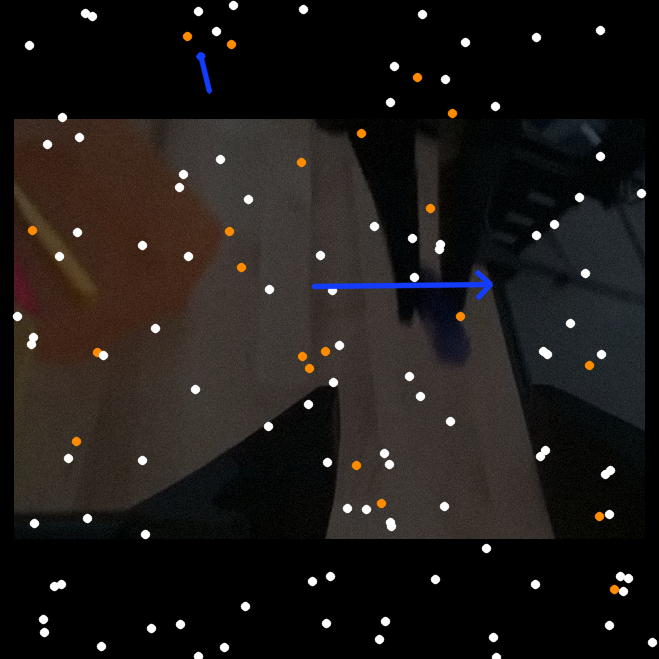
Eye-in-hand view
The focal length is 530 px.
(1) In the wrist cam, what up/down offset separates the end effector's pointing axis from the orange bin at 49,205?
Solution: up 0.008 meters
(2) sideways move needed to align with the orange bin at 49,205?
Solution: left 0.250 meters
